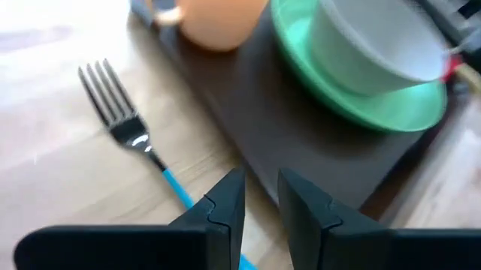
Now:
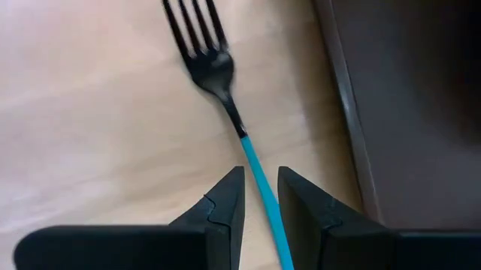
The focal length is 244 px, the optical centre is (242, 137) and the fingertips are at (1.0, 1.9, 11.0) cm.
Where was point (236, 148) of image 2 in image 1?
[161, 184]
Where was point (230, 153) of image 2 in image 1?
[158, 188]
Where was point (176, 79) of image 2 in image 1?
[105, 145]
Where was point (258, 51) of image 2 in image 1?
[162, 118]
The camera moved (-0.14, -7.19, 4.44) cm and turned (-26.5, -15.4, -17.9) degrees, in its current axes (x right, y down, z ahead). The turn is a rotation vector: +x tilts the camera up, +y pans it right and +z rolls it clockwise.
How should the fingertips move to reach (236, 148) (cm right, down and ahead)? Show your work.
Match in image 1: (161, 184)
Lens distortion: small
Without the rotation = (161, 184) rotated by (26.5, 15.4, 17.9) degrees = (235, 54)
Parallax in y = 54 − 148 = -94 px
Pixels from centre = 54 − 137 = -83 px
Depth = (focal length × move down − pixels from centre × move ahead) / parallax = (244 × (-7.19) − (-83) × 4.44) / (-94) = (-1754.36 − (-368.52)) / (-94) = -1385.84 / (-94) = 14.7 cm
Right of the camera = (x − centre x) × depth / focal length = (236 − 242) × 14.7 / 244 = -0.4 cm
Down from the camera = (y − centre y) × depth / focal length = (148 − 137) × 14.7 / 244 = 0.7 cm
From the fingertips = (right, down, depth) − fingertips = (-0.4, 0.7, 14.7) − (1.0, 1.9, 11.0) = (-1.4, -1.2, 3.7) cm
Between the fingers? no
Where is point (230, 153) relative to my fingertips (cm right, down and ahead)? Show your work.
Match in image 1: (158, 188)
Lens distortion: small
Without the rotation = (158, 188) rotated by (26.5, 15.4, 17.9) degrees = (232, 57)
Parallax in y = 57 − 153 = -96 px
Pixels from centre = 57 − 137 = -80 px
Depth = (focal length × move down − pixels from centre × move ahead) / parallax = (244 × (-7.19) − (-80) × 4.44) / (-96) = (-1754.36 − (-355.2)) / (-96) = -1399.16 / (-96) = 14.6 cm
Right of the camera = (x − centre x) × depth / focal length = (230 − 242) × 14.6 / 244 = -0.7 cm
Down from the camera = (y − centre y) × depth / focal length = (153 − 137) × 14.6 / 244 = 1.0 cm
From the fingertips = (right, down, depth) − fingertips = (-0.7, 1.0, 14.6) − (1.0, 1.9, 11.0) = (-1.7, -0.9, 3.6) cm
Between the fingers? no
